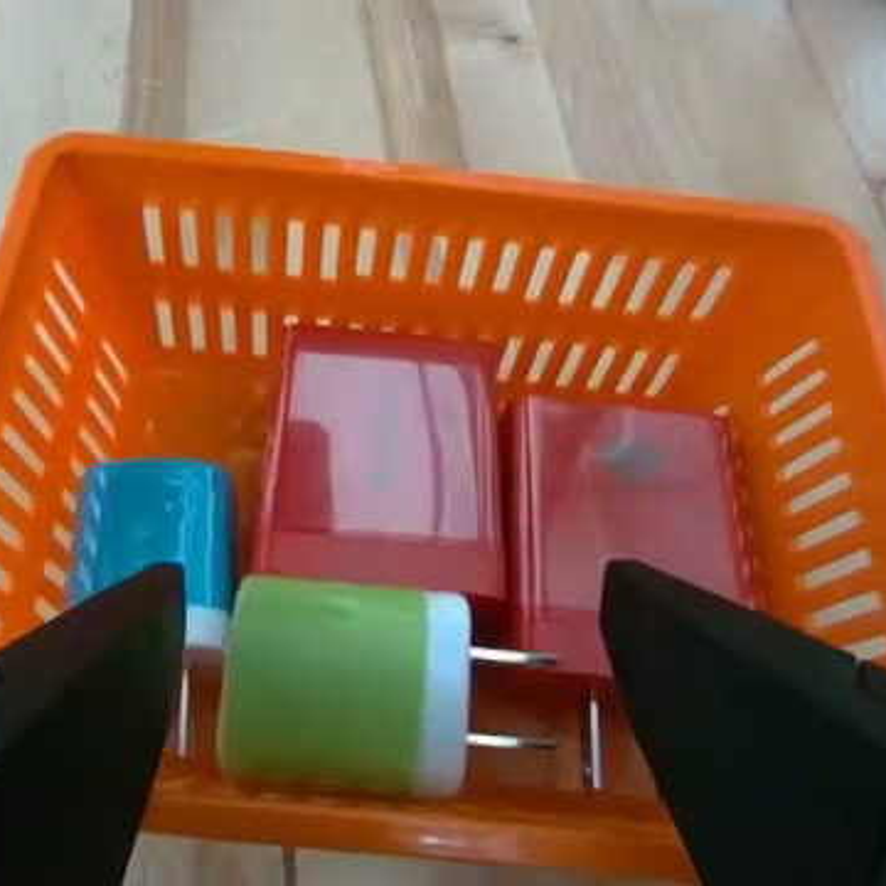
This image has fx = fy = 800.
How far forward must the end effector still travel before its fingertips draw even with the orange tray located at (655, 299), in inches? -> 2.6in.
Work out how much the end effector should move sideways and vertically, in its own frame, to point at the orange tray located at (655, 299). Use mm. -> Right 56mm, up 29mm.
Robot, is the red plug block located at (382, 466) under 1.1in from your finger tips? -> No.
